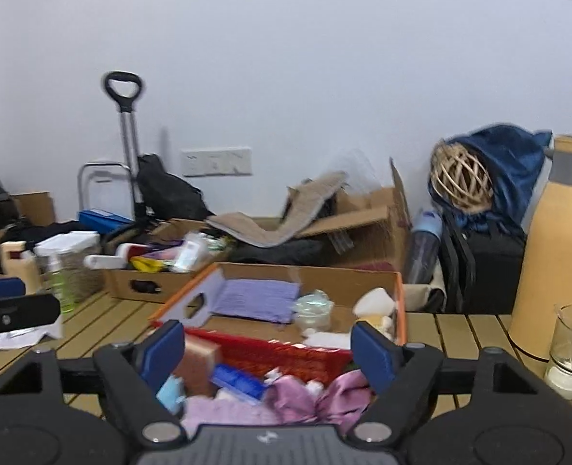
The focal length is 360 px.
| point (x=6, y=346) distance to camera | 18in. |
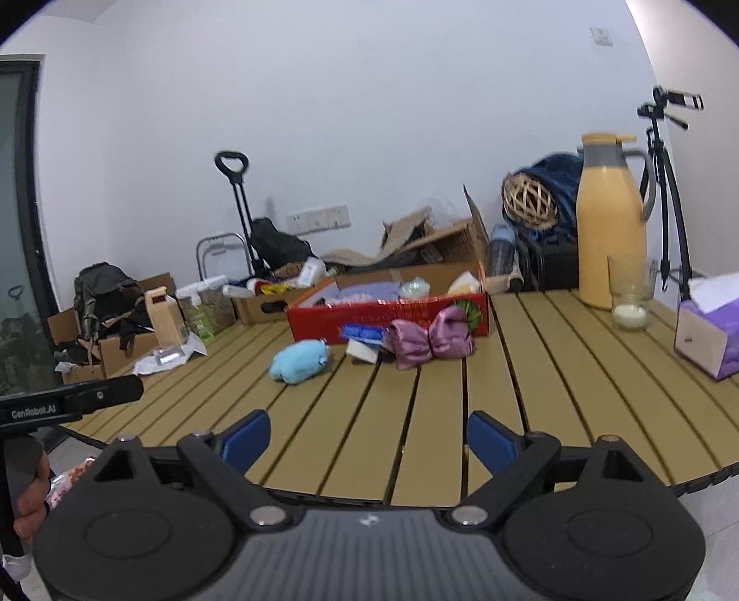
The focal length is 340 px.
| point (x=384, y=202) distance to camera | 47in. |
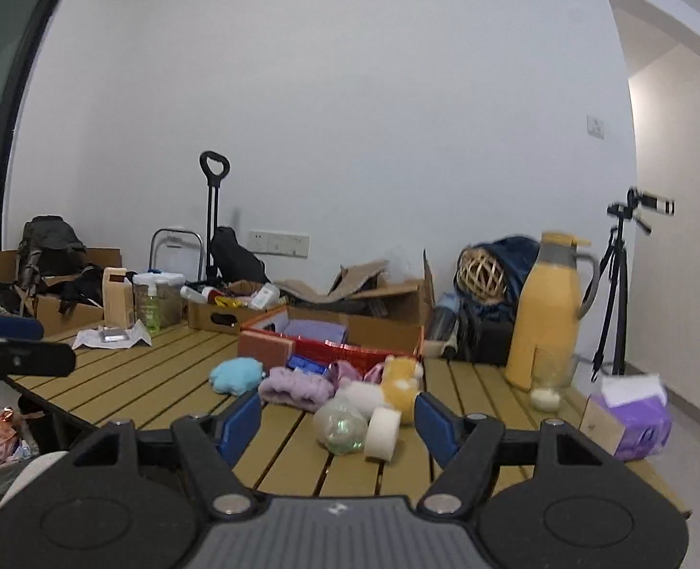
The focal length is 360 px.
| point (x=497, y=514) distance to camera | 2in. |
